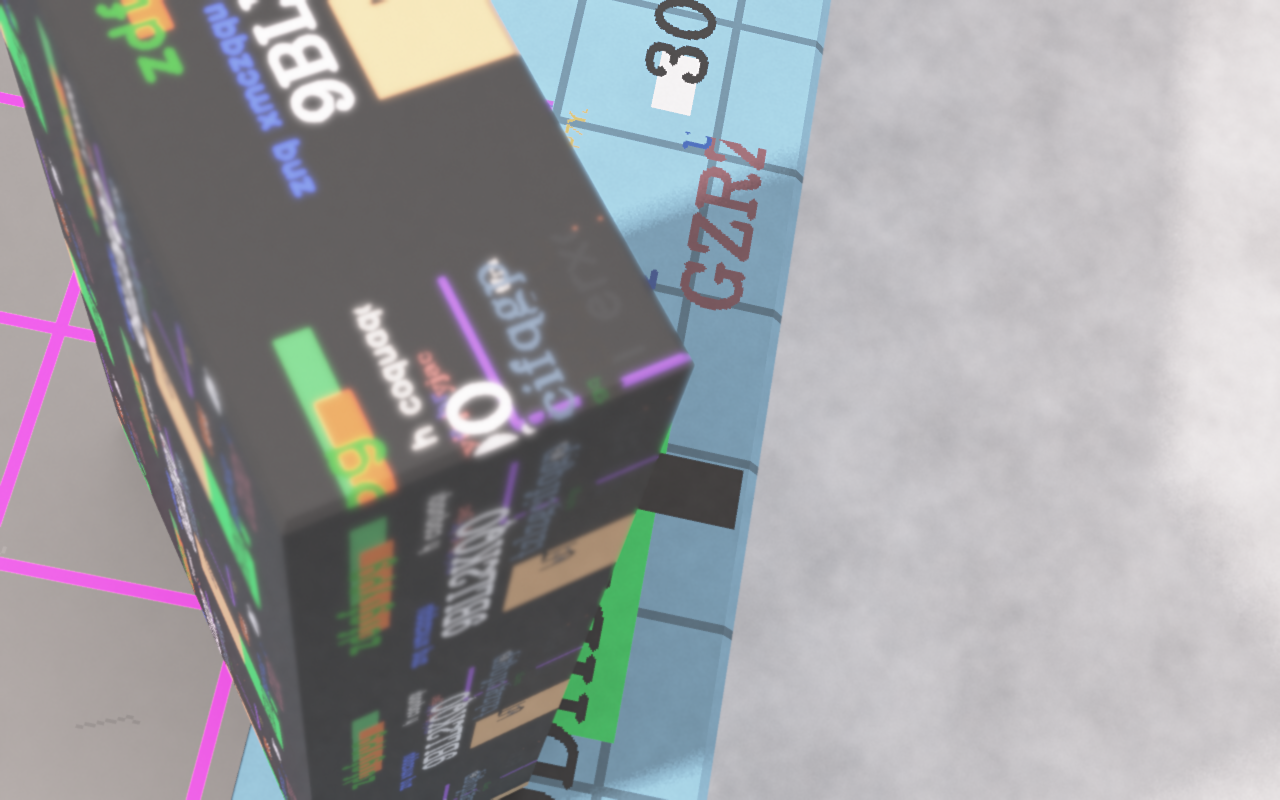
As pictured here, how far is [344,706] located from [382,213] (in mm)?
67

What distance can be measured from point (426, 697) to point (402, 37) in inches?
3.34

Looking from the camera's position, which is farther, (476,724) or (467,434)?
(476,724)

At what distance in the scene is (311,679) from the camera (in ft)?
0.593

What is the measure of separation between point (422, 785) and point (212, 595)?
41 millimetres

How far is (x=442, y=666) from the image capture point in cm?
20.2

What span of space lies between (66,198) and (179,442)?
39 millimetres

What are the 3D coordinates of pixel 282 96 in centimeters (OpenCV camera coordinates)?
(-3.1, -2.6, 15.6)

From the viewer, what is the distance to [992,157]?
3.709 feet

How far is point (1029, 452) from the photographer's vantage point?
41.26 inches

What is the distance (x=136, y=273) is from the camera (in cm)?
17.0

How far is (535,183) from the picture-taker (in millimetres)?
156

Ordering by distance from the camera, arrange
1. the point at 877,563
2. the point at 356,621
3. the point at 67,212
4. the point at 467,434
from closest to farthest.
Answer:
the point at 467,434
the point at 356,621
the point at 67,212
the point at 877,563

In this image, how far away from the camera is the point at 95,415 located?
12.54 inches

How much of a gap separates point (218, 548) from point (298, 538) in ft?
0.237

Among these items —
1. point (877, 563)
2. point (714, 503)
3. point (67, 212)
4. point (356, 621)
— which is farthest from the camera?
point (877, 563)

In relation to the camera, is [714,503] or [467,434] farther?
[714,503]

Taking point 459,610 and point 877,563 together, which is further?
point 877,563

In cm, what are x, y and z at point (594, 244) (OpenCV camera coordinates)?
(-0.4, -1.3, 15.4)

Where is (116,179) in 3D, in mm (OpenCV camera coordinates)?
(-45, -19, 153)

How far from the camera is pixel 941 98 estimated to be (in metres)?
1.144

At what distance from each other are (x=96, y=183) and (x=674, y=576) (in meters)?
0.169

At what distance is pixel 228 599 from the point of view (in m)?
0.230
